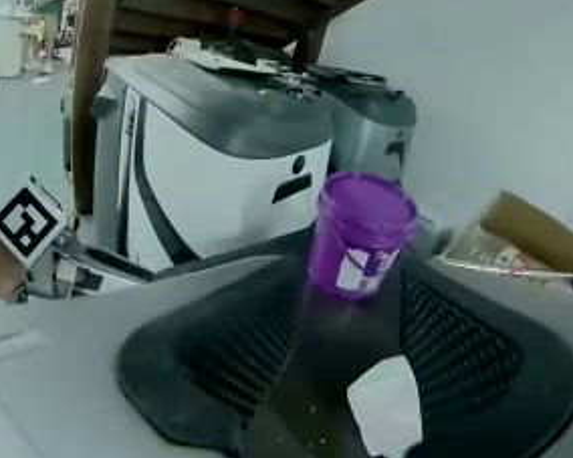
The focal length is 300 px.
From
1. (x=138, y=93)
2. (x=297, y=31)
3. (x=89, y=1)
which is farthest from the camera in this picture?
(x=297, y=31)

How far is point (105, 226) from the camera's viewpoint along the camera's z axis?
100.7 centimetres

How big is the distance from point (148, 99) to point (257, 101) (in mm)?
257

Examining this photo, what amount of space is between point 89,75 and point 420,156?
1.735 metres

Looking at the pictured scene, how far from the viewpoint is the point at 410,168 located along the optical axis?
5.018ft

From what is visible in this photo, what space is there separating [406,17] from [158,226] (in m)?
1.495

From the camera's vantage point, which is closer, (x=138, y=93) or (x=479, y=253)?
(x=138, y=93)

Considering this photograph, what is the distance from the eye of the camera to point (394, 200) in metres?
0.514

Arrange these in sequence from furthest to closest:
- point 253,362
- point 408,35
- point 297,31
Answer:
point 297,31, point 408,35, point 253,362

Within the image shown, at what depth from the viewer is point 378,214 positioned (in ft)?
1.552

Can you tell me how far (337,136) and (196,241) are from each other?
28.74 inches

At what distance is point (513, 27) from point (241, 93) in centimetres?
122.9

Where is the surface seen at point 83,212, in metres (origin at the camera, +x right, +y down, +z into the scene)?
(-1.194, -0.024, 1.755)

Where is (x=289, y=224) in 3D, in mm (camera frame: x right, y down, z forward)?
(8, -10, 868)

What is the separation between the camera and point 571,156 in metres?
0.937

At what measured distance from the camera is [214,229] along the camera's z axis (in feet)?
2.388

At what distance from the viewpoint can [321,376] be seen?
1.379 feet

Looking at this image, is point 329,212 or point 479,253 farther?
point 479,253

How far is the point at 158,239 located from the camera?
2.549ft

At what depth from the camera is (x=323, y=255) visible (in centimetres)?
52.4

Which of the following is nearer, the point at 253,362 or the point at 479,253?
the point at 253,362

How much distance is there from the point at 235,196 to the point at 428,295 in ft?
2.010

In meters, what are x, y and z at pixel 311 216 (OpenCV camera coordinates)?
(0.076, -0.035, 0.954)
